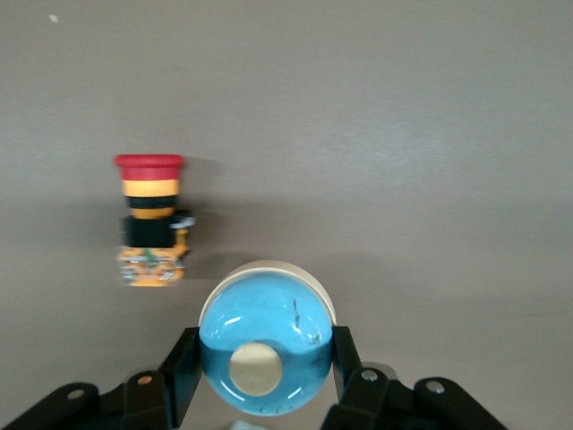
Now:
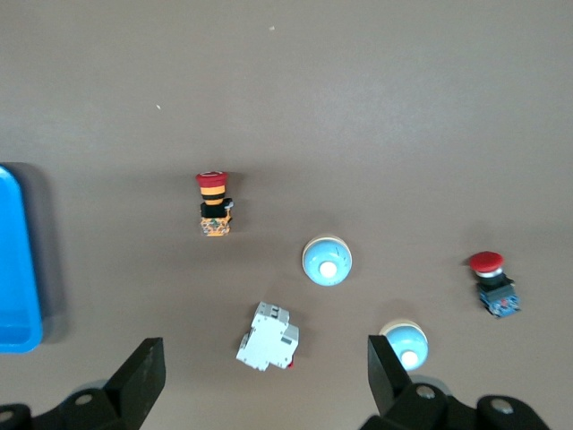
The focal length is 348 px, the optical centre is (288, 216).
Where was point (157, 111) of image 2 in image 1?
[51, 27]
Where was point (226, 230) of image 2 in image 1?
[176, 275]
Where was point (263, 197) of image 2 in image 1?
[255, 212]
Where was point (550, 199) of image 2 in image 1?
out of view
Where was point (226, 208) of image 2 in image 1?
[177, 227]
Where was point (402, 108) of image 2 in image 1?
[532, 54]
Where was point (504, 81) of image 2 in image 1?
out of view
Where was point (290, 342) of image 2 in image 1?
out of view
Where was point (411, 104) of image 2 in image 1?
[549, 47]
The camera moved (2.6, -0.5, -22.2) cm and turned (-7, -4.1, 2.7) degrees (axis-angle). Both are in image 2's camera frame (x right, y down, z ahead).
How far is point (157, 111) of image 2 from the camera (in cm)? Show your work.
Match in image 1: (51, 27)
Lens distortion: small
Corrected for the turn = (51, 27) rotated by (7, 4.1, -2.7) degrees = (60, -10)
Shift in y = -10 - 111 = -121 px
Pixels from centre = -10 - 216 = -226 px
Depth = (focal length · move down - pixels from centre · move ahead) / shift = (348 · (-0.5) - (-226) · (-22.2)) / (-121) = (-174 - 5017.2) / (-121) = -5191.2 / (-121) = 42.9 cm
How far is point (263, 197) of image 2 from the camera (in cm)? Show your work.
Match in image 1: (255, 212)
Lens distortion: small
Corrected for the turn = (255, 212) rotated by (7, 4.1, -2.7) degrees = (279, 170)
Shift in y = 170 - 197 = -27 px
Pixels from centre = 170 - 216 = -46 px
Depth = (focal length · move down - pixels from centre · move ahead) / shift = (348 · (-0.5) - (-46) · (-22.2)) / (-27) = (-174 - 1021.2) / (-27) = -1195.2 / (-27) = 44.3 cm
